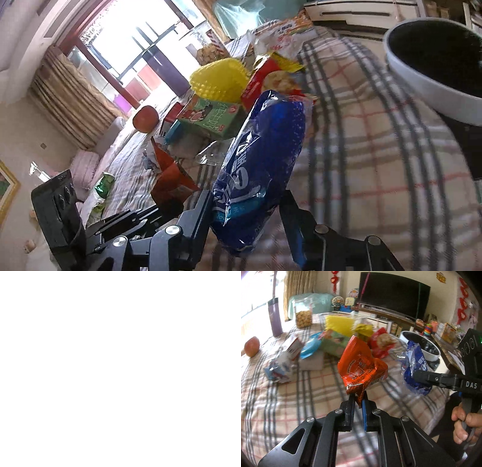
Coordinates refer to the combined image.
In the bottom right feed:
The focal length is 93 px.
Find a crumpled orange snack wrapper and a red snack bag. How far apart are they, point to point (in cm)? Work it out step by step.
Crumpled orange snack wrapper: at (361, 367), depth: about 11.1 cm
Red snack bag: at (381, 343), depth: about 21.5 cm
Difference across the image: about 8.2 cm
Depth difference = 21.5 - 11.1 = 10.4 cm
Total distance = sqrt(difference across the image^2 + depth difference^2) = sqrt(8.2^2 + 10.4^2) = 13.2 cm
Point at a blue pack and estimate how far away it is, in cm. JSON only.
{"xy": [310, 348], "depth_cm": 15.1}
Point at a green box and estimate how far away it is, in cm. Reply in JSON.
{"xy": [334, 342], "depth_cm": 17.2}
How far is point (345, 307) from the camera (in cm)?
150.6
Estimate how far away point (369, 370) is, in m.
0.11
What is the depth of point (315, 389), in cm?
15.1
